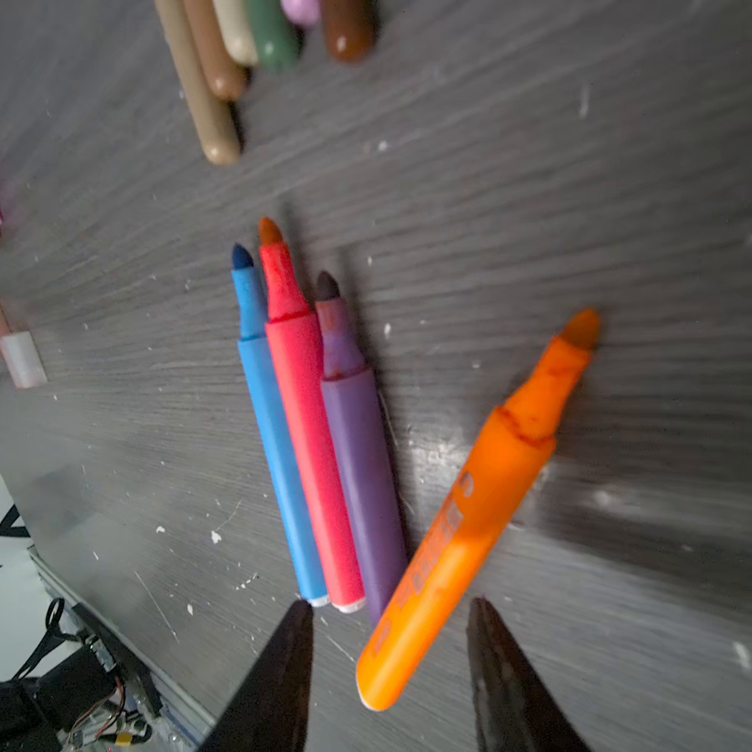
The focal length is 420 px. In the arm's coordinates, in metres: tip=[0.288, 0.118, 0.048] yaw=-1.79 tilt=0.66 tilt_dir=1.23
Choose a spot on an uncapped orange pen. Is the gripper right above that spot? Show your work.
Uncapped orange pen: at (474, 509)
Going straight down, the gripper lands at: (419, 584)
Gap right in the image ≈ 0.010 m
Gap up in the image ≈ 0.023 m
Image right, in the arm's axes = (cos(yaw), sin(yaw)) = (cos(-1.79), sin(-1.79)) = (-0.217, -0.976)
Image up, in the arm's axes = (-sin(yaw), cos(yaw)) = (0.976, -0.217)
Move = gap right × image right + gap up × image up = 0.010 × (-0.217, -0.976) + 0.023 × (0.976, -0.217) = (0.020, -0.015) m
Target = tip + move = (0.288, 0.118) + (0.020, -0.015) = (0.308, 0.103) m
Distance to move = √(0.020² + (-0.015)²) = 0.025 m
Lined up (within 0.02 m)? 0.025 ≥ 0.02, so no
